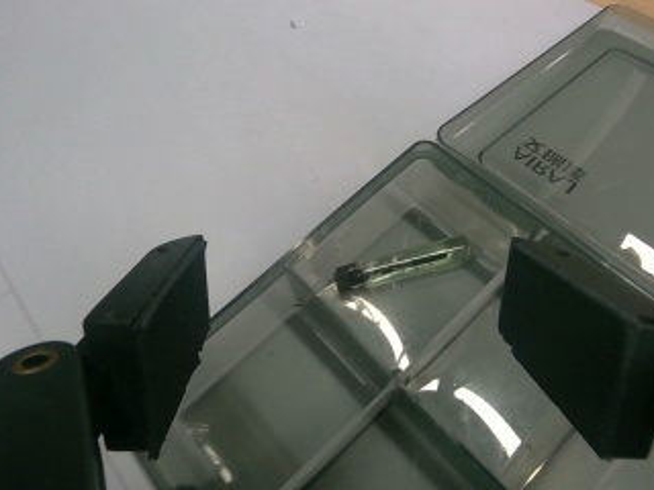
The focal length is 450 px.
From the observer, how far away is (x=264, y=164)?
20.2 centimetres

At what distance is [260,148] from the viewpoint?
0.675ft

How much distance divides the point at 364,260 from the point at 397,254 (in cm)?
1.3

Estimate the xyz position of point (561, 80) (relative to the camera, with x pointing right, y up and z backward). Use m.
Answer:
(0.102, 0.072, -0.196)

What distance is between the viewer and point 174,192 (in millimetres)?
199

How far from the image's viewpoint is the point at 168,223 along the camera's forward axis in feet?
0.632

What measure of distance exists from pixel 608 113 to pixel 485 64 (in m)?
0.059

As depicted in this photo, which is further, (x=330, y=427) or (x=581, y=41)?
(x=581, y=41)

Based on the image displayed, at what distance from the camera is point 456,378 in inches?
6.09

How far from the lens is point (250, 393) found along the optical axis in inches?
6.22

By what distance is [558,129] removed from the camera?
0.185 metres

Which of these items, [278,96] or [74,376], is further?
[278,96]

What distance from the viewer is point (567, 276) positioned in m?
0.080

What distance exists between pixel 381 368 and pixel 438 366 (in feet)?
0.065

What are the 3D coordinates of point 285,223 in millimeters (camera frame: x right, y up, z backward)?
(-18, 9, -188)

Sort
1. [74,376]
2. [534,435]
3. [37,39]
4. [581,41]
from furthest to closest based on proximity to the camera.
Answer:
[37,39] > [581,41] > [534,435] > [74,376]

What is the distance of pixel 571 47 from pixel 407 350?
15.8 centimetres
